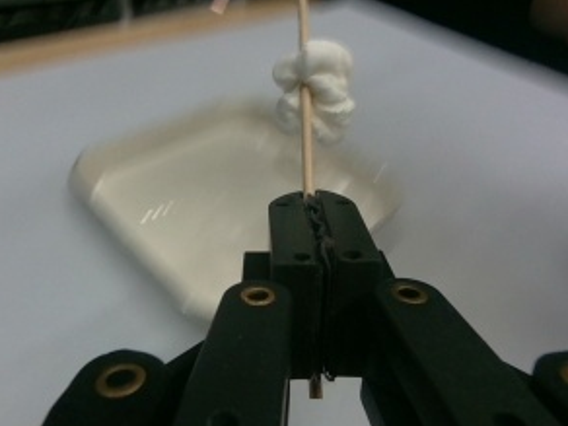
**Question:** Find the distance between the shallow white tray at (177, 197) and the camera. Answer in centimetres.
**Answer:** approx. 24.7 centimetres

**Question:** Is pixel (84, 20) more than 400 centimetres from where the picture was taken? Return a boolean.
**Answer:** false

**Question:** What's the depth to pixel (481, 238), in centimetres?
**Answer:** approx. 25.9 centimetres

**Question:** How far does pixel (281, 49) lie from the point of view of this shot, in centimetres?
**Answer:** approx. 42.5 centimetres

